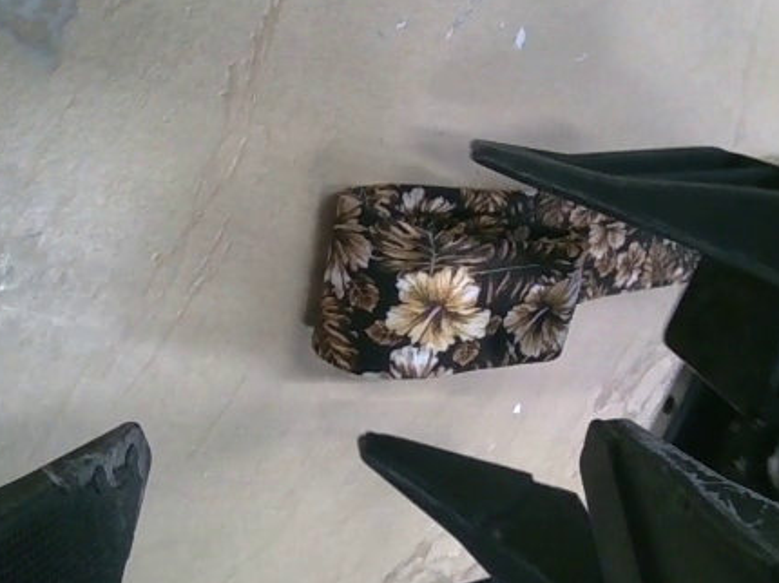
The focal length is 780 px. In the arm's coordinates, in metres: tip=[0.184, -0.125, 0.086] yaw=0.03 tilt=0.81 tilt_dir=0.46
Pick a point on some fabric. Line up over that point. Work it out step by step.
Fabric: at (464, 268)
Going straight down, the gripper lands at: (171, 289)
Gap right in the picture: about 0.062 m
Gap up in the picture: about 0.000 m
Picture right, in the arm's axes = (cos(yaw), sin(yaw)) = (cos(0.03), sin(0.03)) = (1.000, 0.030)
Picture up, in the arm's axes = (-sin(yaw), cos(yaw)) = (-0.030, 1.000)
Move = gap right * picture right + gap up * picture up = 0.062 * (1.000, 0.030) + 0.000 * (-0.030, 1.000) = (0.062, 0.002) m
New position = tip + move = (0.184, -0.125) + (0.062, 0.002) = (0.246, -0.123) m
Length of the move = sqrt(0.062^2 + 0.002^2) = 0.062 m
Already lined up (within 0.02 m)? 0.062 >= 0.02, so no
